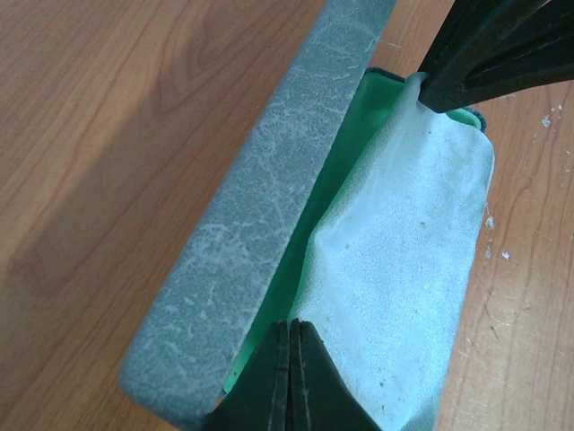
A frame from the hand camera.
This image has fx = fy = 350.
Q: Need depth of point (x=34, y=252) from the camera. Measure in millimetres.
A: 136 millimetres
Q: Checking: how far is point (x=71, y=409) from point (x=503, y=312) in millimetres?
A: 177 millimetres
Q: distance from camera to point (x=360, y=34) in millimetres?
A: 91 millimetres
Q: Need to know how much deeper point (x=542, y=171) is than point (x=503, y=312). Measure in millimetres.
A: 31 millimetres
Q: Find the depth of point (x=158, y=97). Measure in millimetres.
A: 168 millimetres
Q: How far away does point (x=274, y=245) sit from the point where this was shot in millimetres?
A: 71 millimetres
